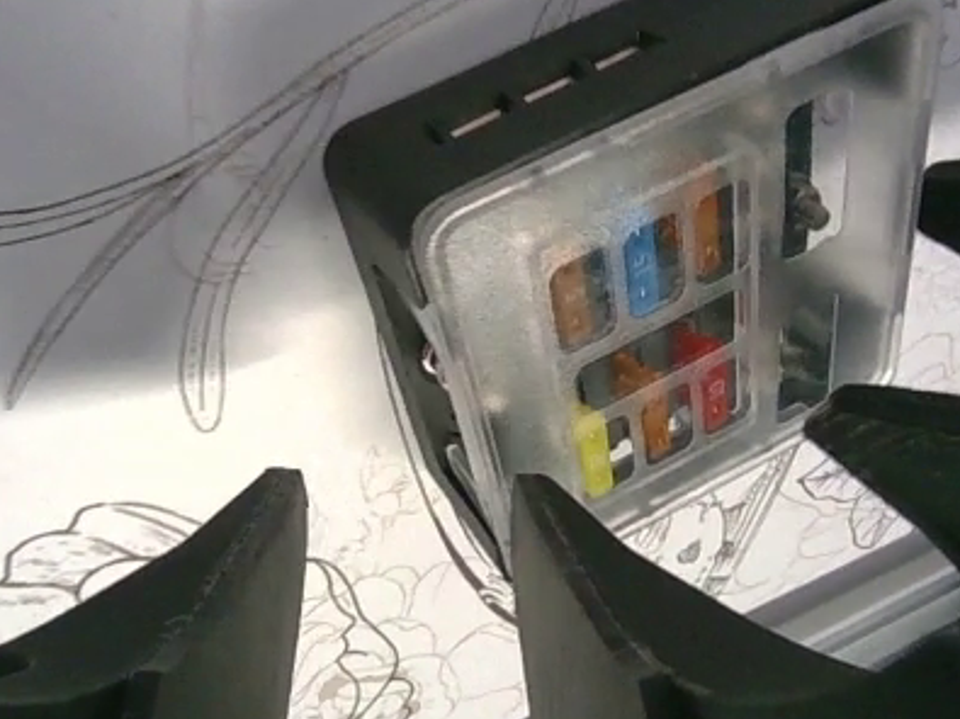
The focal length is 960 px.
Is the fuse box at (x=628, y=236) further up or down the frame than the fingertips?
Up
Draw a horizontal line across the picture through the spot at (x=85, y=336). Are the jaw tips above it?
No
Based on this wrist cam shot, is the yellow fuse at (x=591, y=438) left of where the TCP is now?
No
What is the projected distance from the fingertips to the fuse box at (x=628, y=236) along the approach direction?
Approx. 0.9 inches
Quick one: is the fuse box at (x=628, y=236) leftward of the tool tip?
No
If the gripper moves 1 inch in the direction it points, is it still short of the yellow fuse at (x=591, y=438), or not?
No
